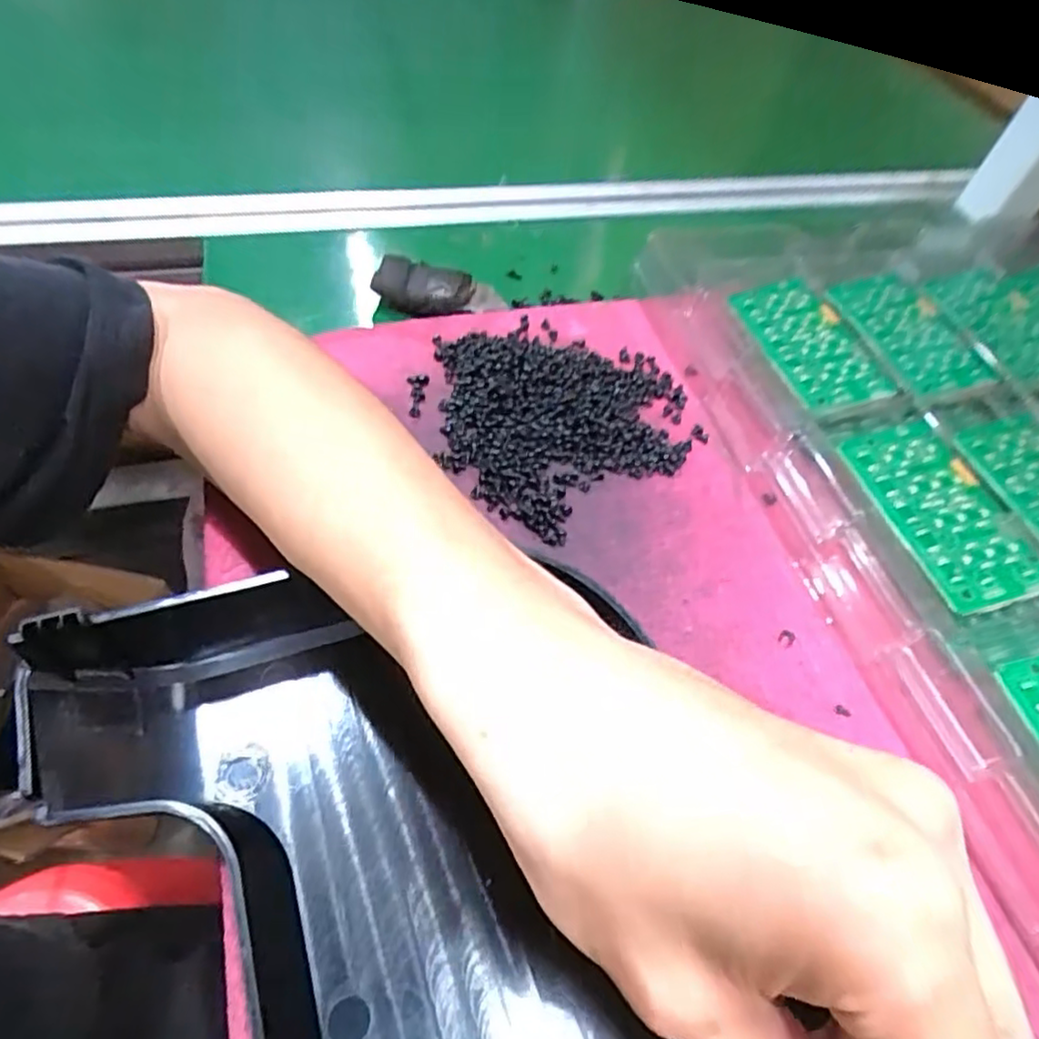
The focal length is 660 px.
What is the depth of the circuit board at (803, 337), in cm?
34.2
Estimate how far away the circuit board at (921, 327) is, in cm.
36.7
